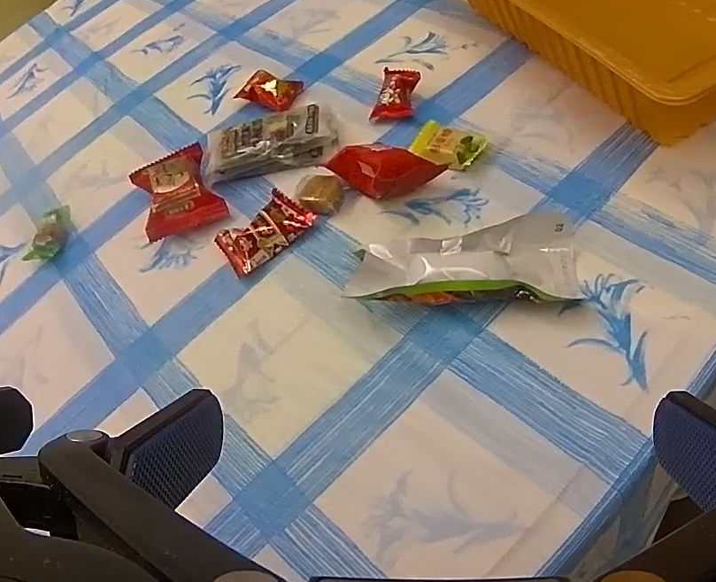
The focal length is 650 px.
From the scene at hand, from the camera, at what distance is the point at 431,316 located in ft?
1.067

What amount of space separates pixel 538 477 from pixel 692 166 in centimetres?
20.3

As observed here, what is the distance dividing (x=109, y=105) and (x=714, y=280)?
0.485 metres

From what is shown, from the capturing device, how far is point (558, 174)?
1.182ft

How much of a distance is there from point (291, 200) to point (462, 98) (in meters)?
0.136

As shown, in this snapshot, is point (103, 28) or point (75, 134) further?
point (103, 28)

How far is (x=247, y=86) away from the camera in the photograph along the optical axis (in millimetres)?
467

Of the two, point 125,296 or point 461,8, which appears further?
point 461,8

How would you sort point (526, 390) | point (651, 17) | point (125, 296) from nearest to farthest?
1. point (526, 390)
2. point (125, 296)
3. point (651, 17)

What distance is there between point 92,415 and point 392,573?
18.7 cm

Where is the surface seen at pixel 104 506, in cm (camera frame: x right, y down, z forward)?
(-3.2, 2.7, 7.5)

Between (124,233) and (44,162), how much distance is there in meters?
0.152

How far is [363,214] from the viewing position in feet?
1.242

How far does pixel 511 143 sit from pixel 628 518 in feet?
0.741

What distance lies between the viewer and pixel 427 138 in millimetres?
392

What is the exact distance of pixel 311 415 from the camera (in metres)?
0.310

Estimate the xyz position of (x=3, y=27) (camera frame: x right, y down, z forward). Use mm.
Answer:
(-846, -586, 1298)

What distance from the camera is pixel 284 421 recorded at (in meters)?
0.311

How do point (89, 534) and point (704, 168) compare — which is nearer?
point (89, 534)

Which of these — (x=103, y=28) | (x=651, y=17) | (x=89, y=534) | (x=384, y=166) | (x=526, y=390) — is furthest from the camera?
(x=103, y=28)

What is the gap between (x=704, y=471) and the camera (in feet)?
0.346

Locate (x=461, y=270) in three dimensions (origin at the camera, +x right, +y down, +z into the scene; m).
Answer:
(0.049, -0.009, 0.309)

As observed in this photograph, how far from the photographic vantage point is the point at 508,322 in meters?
0.311
